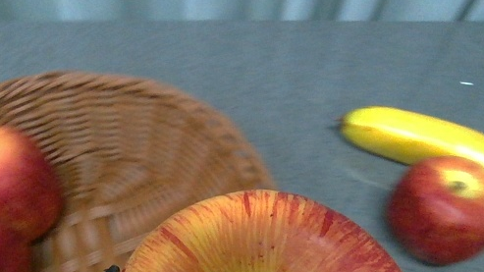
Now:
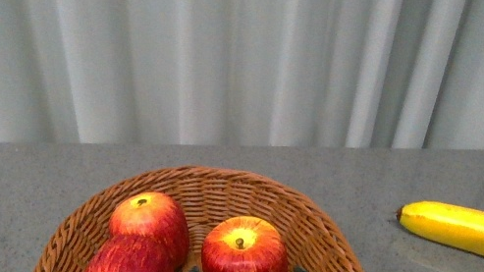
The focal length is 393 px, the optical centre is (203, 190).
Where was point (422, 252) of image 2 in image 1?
[365, 171]
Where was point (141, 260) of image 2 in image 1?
out of view
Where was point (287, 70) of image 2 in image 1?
out of view
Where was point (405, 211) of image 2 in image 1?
[350, 120]
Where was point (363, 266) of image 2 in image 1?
hidden
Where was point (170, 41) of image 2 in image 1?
out of view
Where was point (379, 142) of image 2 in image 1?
[322, 13]
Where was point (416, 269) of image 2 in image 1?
[357, 195]
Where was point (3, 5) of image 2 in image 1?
out of view
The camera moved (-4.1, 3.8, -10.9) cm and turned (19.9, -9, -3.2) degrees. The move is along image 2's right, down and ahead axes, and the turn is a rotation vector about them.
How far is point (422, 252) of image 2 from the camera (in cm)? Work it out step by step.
Match in image 1: (365, 171)
Lens distortion: small
With the camera's turn undone = (365, 171) rotated by (-19.9, 9, 3.2) degrees = (451, 328)
Disparity in y = 328 − 252 = 76 px
Pixels from centre = 328 − 190 = 138 px
Depth = (focal length × move down − pixels from centre × move ahead) ÷ disparity = (393 × 3.8 − 138 × (-10.9)) ÷ 76 = (1493.4 − (-1504.2)) ÷ 76 = 2997.6 ÷ 76 = 39.4 cm
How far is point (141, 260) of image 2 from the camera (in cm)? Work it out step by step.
Match in image 1: out of view, so can't triangulate
Estimated depth ≈ 27.9 cm
